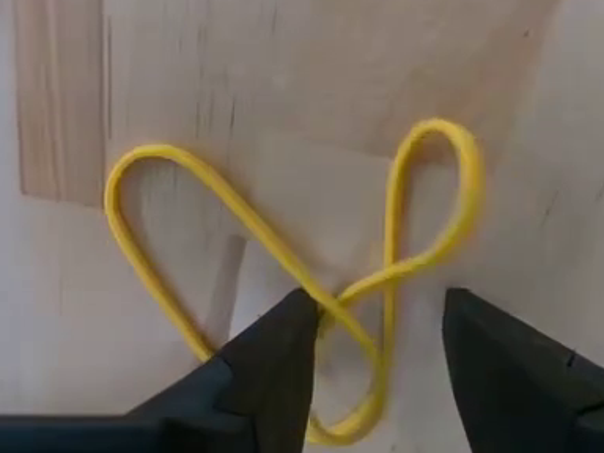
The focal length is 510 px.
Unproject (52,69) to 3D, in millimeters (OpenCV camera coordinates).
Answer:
(-43, -27, 91)

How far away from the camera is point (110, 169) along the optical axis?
9.9cm

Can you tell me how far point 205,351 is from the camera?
115mm

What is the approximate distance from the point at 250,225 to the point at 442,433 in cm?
7.5

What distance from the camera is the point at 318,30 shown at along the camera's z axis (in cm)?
8.7

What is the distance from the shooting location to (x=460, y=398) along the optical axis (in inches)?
3.65

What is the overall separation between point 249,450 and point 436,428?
0.086m

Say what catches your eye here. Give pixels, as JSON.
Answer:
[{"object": "thin yellow rubber band", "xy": [290, 255]}]

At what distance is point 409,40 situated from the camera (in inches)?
3.42

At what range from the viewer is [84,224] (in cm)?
10.4

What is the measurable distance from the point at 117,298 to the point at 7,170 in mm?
33

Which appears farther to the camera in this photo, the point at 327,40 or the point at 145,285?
the point at 145,285

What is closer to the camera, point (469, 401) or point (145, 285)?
point (469, 401)

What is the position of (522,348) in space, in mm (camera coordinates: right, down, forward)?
(33, 18, 74)

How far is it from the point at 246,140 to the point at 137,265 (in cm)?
3.4

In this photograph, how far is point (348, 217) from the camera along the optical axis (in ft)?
0.334

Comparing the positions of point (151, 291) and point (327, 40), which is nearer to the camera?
point (327, 40)

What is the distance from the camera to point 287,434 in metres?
0.075
